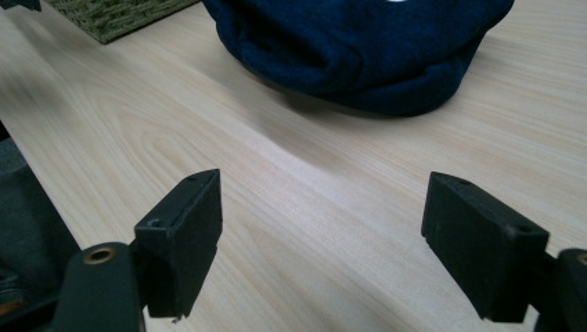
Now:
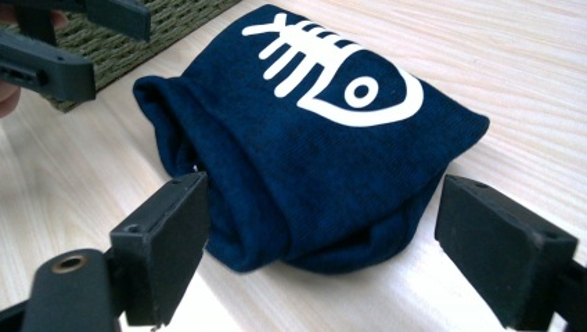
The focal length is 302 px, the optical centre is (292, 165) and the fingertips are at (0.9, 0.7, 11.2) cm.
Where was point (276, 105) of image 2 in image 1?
out of view
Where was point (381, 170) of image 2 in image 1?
[431, 21]
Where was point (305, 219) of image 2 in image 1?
[372, 50]
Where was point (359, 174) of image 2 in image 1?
[412, 28]
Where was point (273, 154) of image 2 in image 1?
[336, 14]
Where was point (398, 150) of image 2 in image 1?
[443, 9]
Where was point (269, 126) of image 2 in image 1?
[327, 2]
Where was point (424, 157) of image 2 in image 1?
[464, 18]
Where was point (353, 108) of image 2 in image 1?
out of view
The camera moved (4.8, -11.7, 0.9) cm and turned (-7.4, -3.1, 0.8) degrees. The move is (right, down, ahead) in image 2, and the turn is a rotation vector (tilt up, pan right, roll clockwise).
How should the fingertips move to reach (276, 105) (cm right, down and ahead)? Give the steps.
In image 1: out of view, so can't triangulate
Depth by eye ≈ 20.1 cm
Right of the camera = (x - centre x) × depth / focal length = (276 - 292) × 20.1 / 302 = -1.1 cm
Down from the camera = (y - centre y) × depth / focal length = (105 - 165) × 20.1 / 302 = -4.0 cm
From the fingertips = (right, down, depth) - fingertips = (-1.1, -4.0, 20.1) - (0.9, 0.7, 11.2) = (-2.0, -4.7, 8.9) cm
Between the fingers? no
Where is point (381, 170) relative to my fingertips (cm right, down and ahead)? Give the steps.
In image 1: (431, 21)
Lens distortion: small
With the camera's turn undone = (431, 21) rotated by (7.4, 3.1, -0.8) degrees = (461, -38)
Parallax in y = -38 - 170 = -208 px
Pixels from centre = -38 - 165 = -203 px
Depth = (focal length × move down - pixels from centre × move ahead) / parallax = (302 × (-11.7) - (-203) × 0.9) / (-208) = (-3533.4 - (-182.7)) / (-208) = -3350.7 / (-208) = 16.1 cm
Right of the camera = (x - centre x) × depth / focal length = (381 - 292) × 16.1 / 302 = 4.7 cm
Down from the camera = (y - centre y) × depth / focal length = (170 - 165) × 16.1 / 302 = 0.3 cm
From the fingertips = (right, down, depth) - fingertips = (4.7, 0.3, 16.1) - (0.9, 0.7, 11.2) = (3.8, -0.4, 4.9) cm
Between the fingers? no
